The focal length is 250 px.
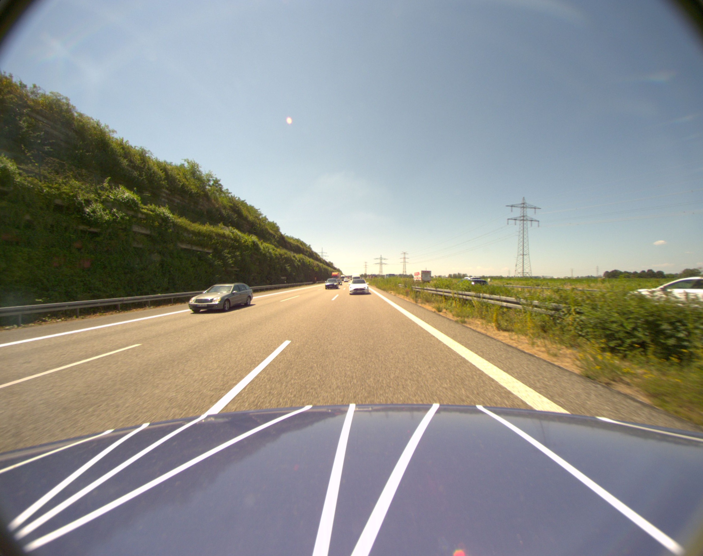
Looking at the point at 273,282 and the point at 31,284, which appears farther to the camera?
the point at 273,282

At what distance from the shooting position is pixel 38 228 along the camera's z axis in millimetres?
12929

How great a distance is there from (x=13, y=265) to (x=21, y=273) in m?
0.54

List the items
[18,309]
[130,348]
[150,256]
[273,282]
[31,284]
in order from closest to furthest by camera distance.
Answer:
1. [130,348]
2. [18,309]
3. [31,284]
4. [150,256]
5. [273,282]

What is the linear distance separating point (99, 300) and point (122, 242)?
5078 millimetres

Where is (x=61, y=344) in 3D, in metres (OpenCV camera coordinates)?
(-8.29, 1.82, 7.04)

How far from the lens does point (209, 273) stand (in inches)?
1038

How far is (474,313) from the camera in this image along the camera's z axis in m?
9.44

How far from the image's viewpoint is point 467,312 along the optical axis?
30.9 feet

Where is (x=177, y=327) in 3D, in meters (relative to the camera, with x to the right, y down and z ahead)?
(-6.48, 1.74, 9.13)

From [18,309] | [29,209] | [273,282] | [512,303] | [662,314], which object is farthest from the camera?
[273,282]

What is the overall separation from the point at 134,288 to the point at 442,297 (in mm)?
20582

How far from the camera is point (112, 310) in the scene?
15.2m

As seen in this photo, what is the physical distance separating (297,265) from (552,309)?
217 ft

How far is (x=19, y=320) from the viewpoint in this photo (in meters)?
9.60

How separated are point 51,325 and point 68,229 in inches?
294

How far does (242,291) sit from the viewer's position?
15082mm

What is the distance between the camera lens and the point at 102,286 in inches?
596

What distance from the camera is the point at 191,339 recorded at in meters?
7.17

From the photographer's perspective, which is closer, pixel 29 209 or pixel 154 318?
pixel 154 318

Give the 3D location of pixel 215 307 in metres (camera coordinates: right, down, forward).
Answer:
(-6.80, 1.31, 12.22)

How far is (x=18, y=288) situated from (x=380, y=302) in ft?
58.5

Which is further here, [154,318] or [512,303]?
[154,318]
